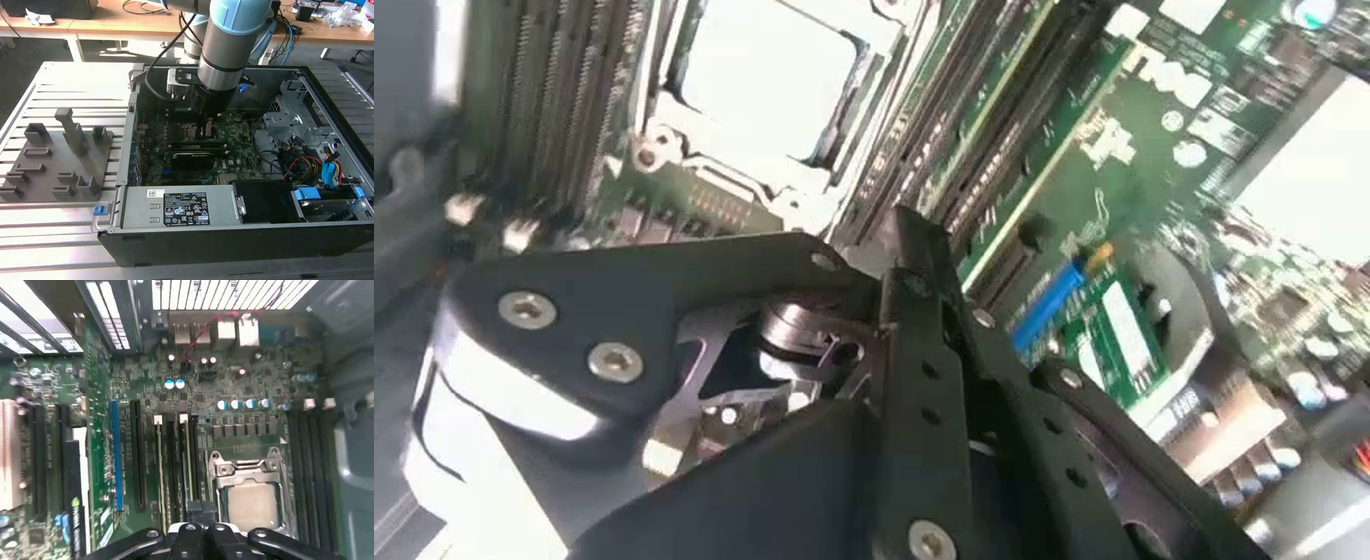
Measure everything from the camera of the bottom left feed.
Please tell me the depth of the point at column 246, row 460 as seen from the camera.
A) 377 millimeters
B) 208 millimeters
B) 208 millimeters
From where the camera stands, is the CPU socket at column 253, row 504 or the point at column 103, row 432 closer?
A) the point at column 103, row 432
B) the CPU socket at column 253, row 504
A) the point at column 103, row 432
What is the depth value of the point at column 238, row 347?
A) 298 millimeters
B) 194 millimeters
B) 194 millimeters
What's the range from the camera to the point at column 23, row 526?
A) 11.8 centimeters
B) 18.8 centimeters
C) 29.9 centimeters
B) 18.8 centimeters
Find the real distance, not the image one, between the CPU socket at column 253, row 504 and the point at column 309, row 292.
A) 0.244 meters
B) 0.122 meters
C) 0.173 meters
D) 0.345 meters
C) 0.173 meters
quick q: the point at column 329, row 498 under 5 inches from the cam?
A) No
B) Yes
A) No
